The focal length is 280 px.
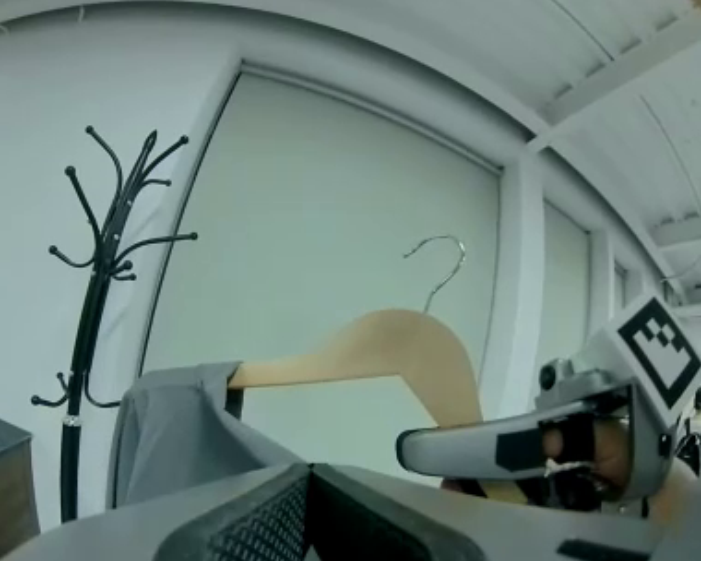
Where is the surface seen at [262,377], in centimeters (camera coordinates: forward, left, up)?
(17.9, 6.1, -6.7)

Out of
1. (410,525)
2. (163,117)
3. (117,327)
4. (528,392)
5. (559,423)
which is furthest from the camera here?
(528,392)

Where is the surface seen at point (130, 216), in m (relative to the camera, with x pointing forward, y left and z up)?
(0.785, 0.734, 0.251)

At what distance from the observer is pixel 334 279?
3.800 ft

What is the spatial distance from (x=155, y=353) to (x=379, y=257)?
1006 mm

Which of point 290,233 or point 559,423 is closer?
point 559,423

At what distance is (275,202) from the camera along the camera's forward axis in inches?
45.16

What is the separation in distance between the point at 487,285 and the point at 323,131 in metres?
1.108

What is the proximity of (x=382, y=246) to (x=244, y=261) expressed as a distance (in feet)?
1.960

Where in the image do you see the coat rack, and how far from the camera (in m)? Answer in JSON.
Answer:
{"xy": [93, 329], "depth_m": 0.483}

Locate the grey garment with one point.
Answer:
(176,430)

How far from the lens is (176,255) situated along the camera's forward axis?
0.977 metres

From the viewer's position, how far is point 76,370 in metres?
0.438

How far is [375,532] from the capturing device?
0.194 feet

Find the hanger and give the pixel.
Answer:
(373, 355)

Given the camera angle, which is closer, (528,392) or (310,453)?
(310,453)

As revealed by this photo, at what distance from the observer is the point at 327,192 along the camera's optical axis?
1229mm

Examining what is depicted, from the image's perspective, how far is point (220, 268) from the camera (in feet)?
3.349

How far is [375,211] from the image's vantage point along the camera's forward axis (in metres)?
1.286

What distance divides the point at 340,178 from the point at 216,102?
653 millimetres
